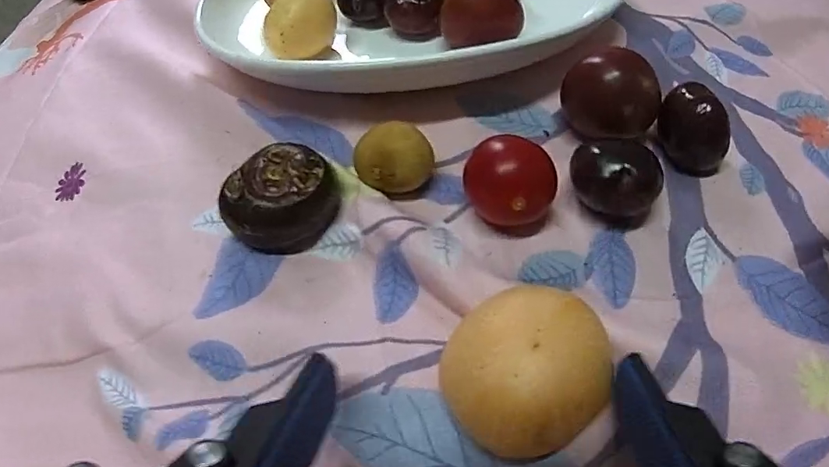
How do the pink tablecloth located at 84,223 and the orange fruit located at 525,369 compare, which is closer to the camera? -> The orange fruit.
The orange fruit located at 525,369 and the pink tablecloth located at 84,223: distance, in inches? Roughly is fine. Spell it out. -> Eight inches.
